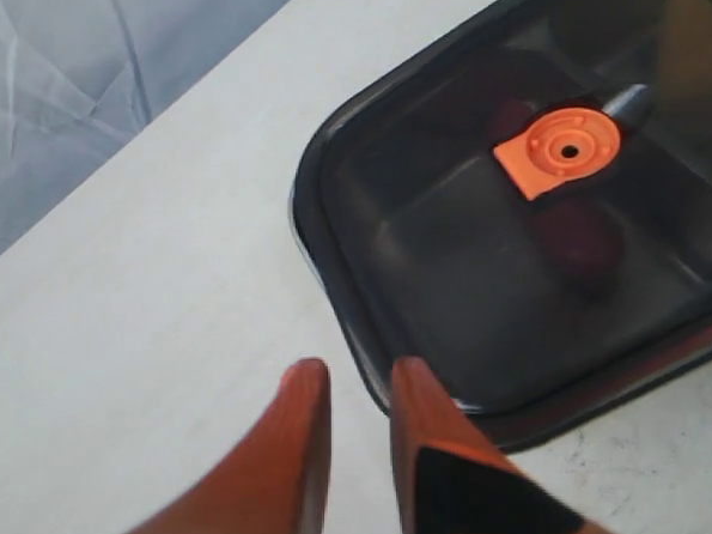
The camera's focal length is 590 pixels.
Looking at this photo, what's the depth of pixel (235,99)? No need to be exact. 0.39 meters
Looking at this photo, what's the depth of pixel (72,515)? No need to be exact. 0.29 meters
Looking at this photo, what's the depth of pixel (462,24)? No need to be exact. 0.25 meters
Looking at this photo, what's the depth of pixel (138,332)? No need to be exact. 0.33 meters
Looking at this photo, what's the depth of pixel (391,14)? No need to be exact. 0.37 meters
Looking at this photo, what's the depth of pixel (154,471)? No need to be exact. 0.29 meters
